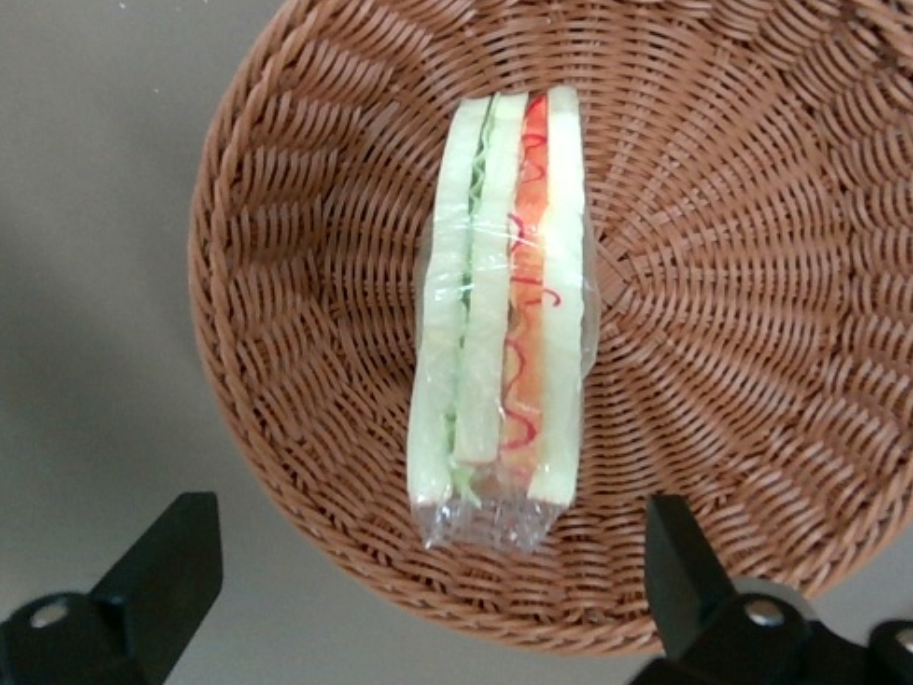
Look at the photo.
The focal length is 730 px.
the basket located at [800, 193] lateral position vs fingertips (m; use signs: + is right): 0.13
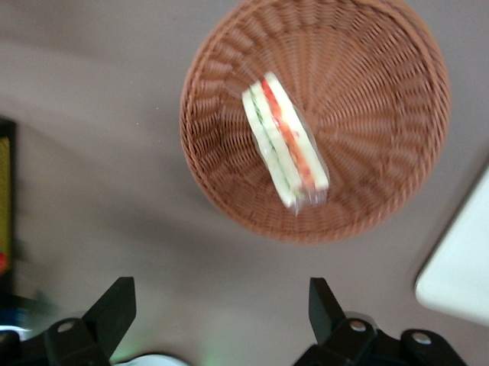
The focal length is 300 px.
the basket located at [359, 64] lateral position vs fingertips (m; count right as positive): 0.14
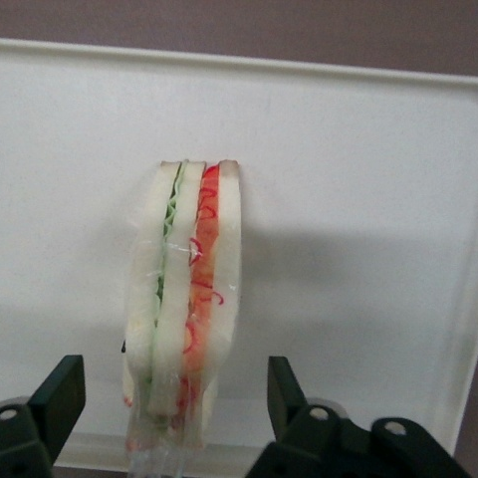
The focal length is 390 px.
the tray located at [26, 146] lateral position vs fingertips (m; use signs: + is right): -0.09
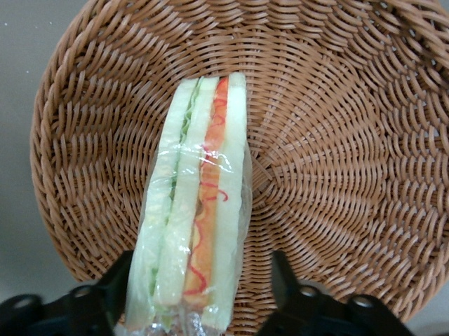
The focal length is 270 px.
the basket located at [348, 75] lateral position vs fingertips (m; use signs: + is right): 0.10
